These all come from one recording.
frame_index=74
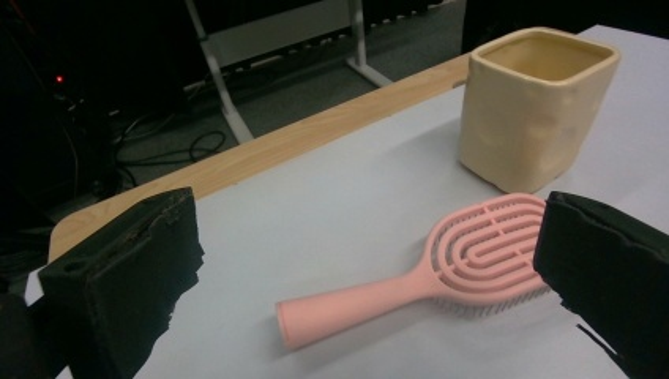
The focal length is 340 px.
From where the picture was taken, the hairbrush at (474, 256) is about twenty-three centimetres away.
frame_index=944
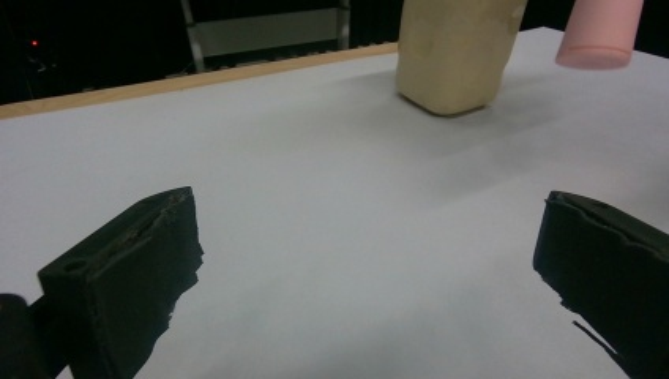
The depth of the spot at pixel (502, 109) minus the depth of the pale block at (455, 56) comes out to six centimetres.
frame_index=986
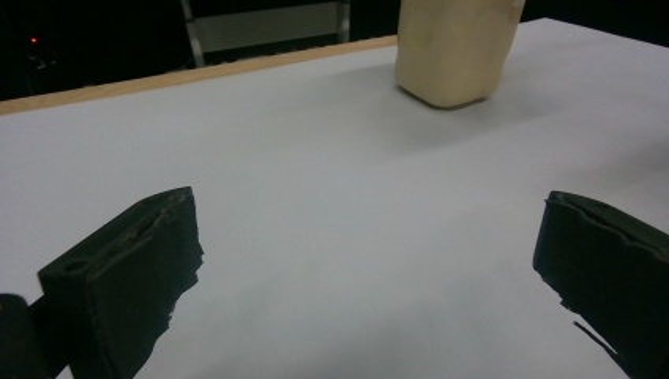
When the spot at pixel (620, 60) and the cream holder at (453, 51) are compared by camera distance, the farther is the spot at pixel (620, 60).
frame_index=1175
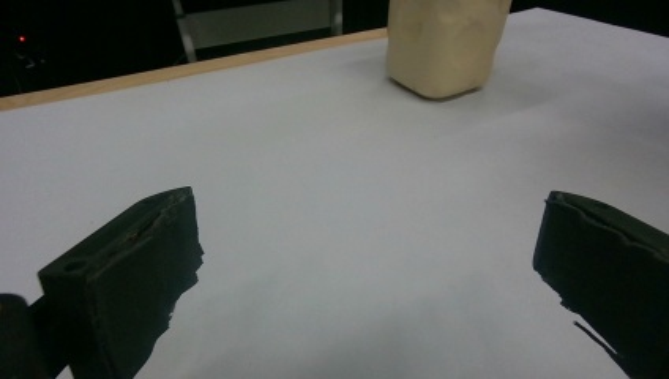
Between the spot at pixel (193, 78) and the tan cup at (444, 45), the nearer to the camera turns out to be the tan cup at (444, 45).
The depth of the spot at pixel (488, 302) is sixteen centimetres.
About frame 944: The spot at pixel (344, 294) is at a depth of seventeen centimetres.
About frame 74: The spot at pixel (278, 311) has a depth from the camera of twenty-one centimetres.
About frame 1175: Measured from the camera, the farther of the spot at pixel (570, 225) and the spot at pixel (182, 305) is the spot at pixel (182, 305).
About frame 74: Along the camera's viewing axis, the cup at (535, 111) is twenty-four centimetres out.
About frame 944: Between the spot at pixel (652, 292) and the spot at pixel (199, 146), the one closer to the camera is the spot at pixel (652, 292).
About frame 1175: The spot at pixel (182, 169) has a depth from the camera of twenty-four centimetres.
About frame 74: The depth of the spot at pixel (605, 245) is seven centimetres.
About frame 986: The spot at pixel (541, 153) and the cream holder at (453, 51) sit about eleven centimetres from each other.
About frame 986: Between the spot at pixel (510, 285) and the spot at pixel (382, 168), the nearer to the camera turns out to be the spot at pixel (510, 285).
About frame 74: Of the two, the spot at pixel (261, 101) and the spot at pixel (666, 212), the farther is the spot at pixel (261, 101).
